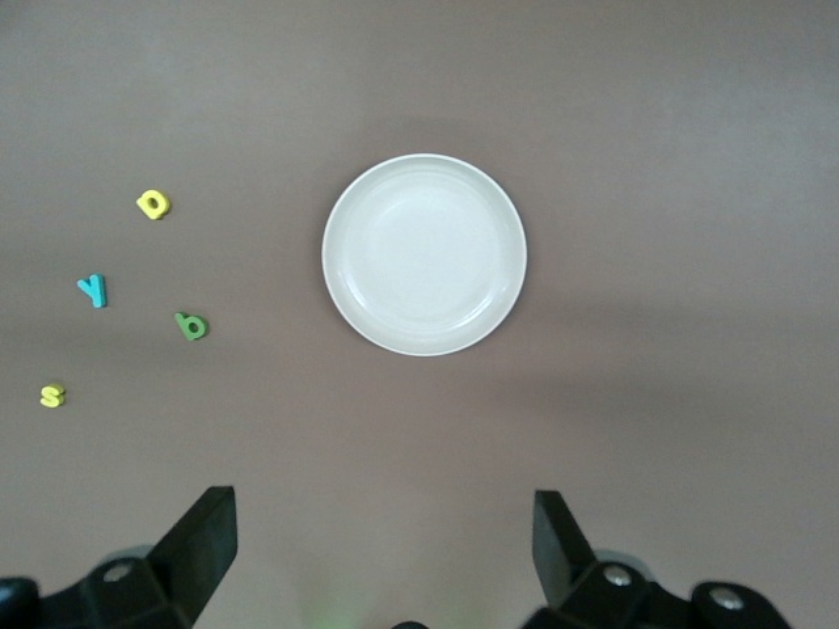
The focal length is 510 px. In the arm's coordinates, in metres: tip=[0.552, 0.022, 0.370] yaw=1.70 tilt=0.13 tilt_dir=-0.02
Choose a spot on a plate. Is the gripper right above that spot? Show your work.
Plate: at (424, 252)
Spot straight below the gripper: (415, 289)
Offset right in the picture ≈ 0.010 m
Offset up in the picture ≈ 0.038 m
Picture right, in the arm's axes = (cos(yaw), sin(yaw)) = (cos(1.70), sin(1.70)) = (-0.129, 0.992)
Picture up, in the arm's axes = (-sin(yaw), cos(yaw)) = (-0.992, -0.129)
Move = offset right · picture right + offset up · picture up = 0.010 · (-0.129, 0.992) + 0.038 · (-0.992, -0.129) = (-0.039, 0.005) m
New position = tip + move = (0.552, 0.022) + (-0.039, 0.005) = (0.513, 0.027) m
Distance to move = √((-0.039)² + 0.005²) = 0.039 m
Lined up (within 0.02 m)? 0.039 ≥ 0.02, so no
